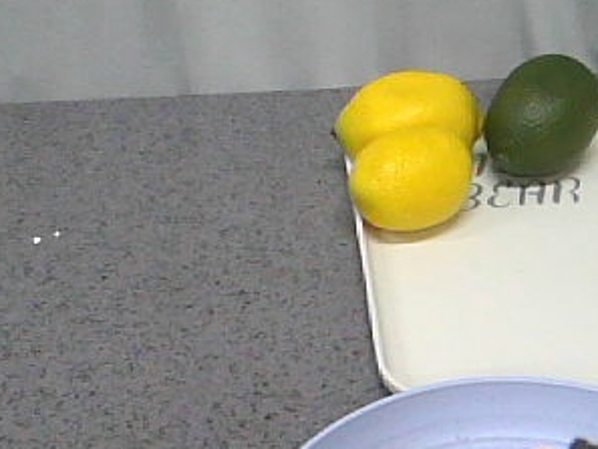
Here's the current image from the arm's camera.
**Question:** What width must the gripper clear to close on the yellow lemon at column 409, row 178? Give it in mm. Return JSON.
**Answer:** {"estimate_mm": 68}

